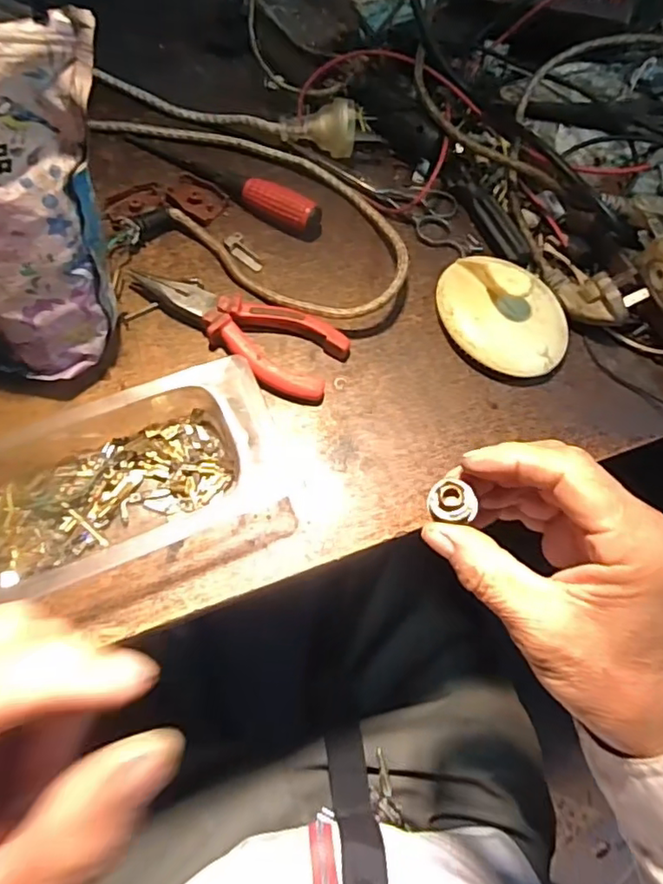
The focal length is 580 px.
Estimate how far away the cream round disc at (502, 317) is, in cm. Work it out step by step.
Edge pixels: (439, 317), (566, 317)
Physical size across the view ≈ 8.0 cm
Size in the image = 566 − 439 = 127 px
Depth = focal length × physical size ÷ size in the image = 580 × 8.0 ÷ 127 = 36.5 cm
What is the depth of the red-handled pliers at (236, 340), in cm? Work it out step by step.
Edge pixels: (152, 278), (340, 360)
Physical size across the view ≈ 12.9 cm
Size in the image = √((340 − 152)² + (360 − 278)²) = 205 px
Depth = focal length × physical size ÷ size in the image = 580 × 12.9 ÷ 205 = 36.5 cm
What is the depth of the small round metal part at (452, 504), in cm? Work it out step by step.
Edge pixels: (426, 502), (478, 502)
Physical size across the view ≈ 2.3 cm
Size in the image = 478 − 426 = 52 px
Depth = focal length × physical size ÷ size in the image = 580 × 2.3 ÷ 52 = 25.7 cm
